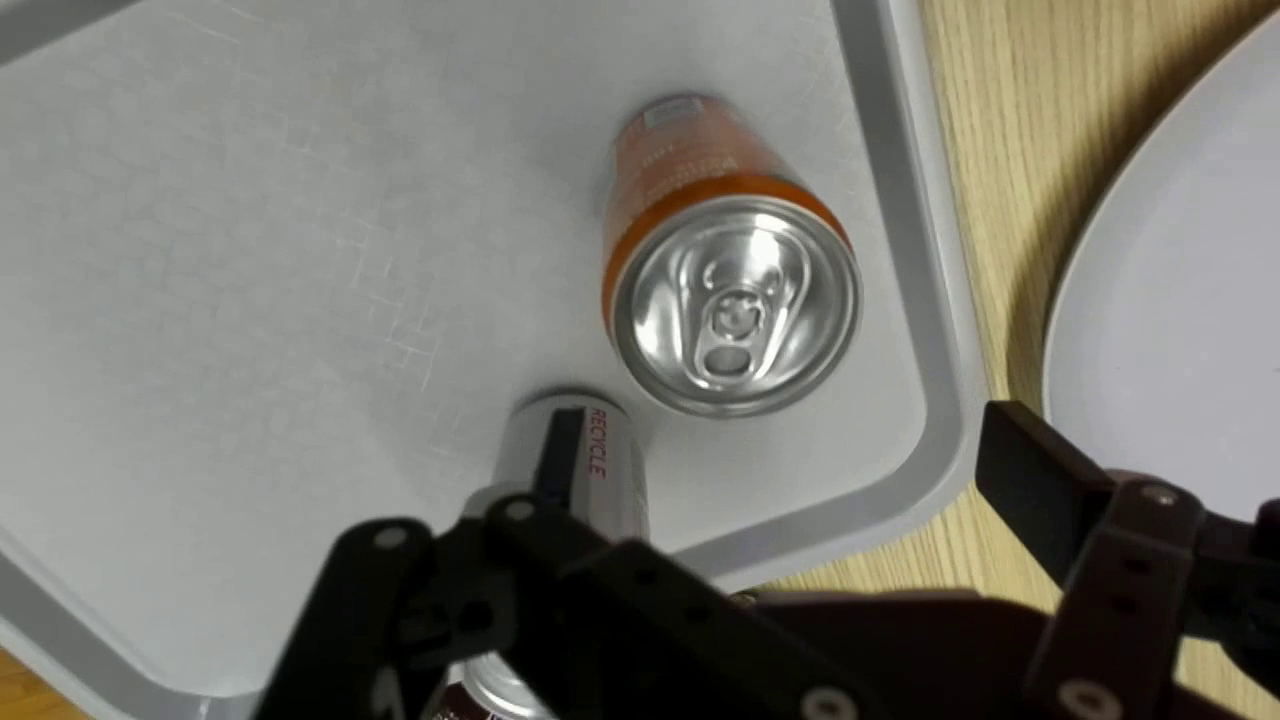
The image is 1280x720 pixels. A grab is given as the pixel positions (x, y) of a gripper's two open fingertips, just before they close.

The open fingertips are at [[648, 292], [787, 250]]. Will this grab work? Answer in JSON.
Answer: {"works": false, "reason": "too_narrow"}

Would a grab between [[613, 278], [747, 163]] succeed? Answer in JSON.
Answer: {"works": false, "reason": "too_narrow"}

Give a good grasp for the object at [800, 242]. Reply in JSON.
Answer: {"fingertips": [[570, 317], [866, 199]]}

